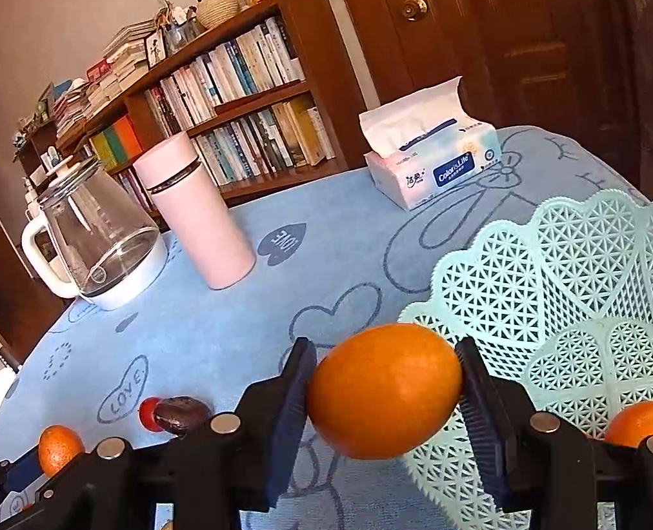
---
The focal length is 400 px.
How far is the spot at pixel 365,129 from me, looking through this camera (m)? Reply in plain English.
The spot at pixel 365,129 is at a depth of 0.394 m.
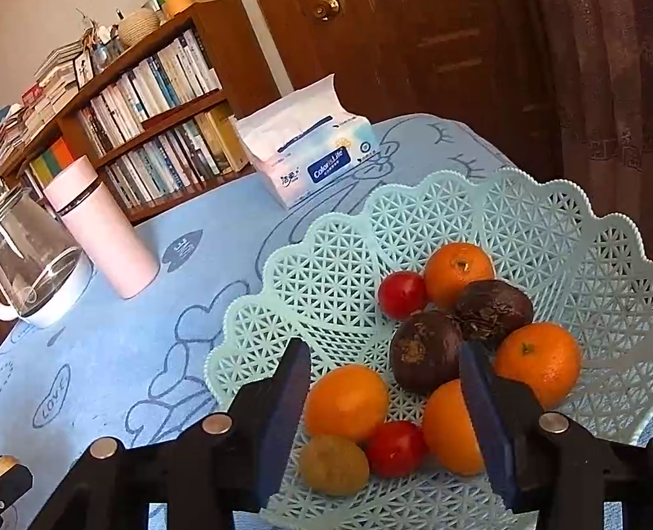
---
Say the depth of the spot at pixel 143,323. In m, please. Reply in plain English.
In this image, the depth of the spot at pixel 143,323 is roughly 0.368 m.
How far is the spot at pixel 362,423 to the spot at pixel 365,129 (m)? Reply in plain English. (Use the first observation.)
The distance from the spot at pixel 362,423 to the spot at pixel 365,129 is 0.352 m.
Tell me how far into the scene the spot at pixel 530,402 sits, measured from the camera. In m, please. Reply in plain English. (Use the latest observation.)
The spot at pixel 530,402 sits 0.078 m from the camera.
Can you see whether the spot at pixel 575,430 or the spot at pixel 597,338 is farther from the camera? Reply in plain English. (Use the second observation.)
Comparing how far the spot at pixel 575,430 and the spot at pixel 597,338 are from the camera, the farther is the spot at pixel 597,338.
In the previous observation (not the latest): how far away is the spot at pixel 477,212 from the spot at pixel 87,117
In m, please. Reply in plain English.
Taking depth into account, the spot at pixel 87,117 and the spot at pixel 477,212 are 1.848 m apart.
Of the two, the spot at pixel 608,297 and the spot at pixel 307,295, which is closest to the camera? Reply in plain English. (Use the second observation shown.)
Of the two, the spot at pixel 608,297 and the spot at pixel 307,295, the one nearest the camera is the spot at pixel 608,297.
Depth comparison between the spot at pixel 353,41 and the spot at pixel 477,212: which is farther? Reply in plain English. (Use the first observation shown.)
Out of the spot at pixel 353,41 and the spot at pixel 477,212, the one further from the camera is the spot at pixel 353,41.
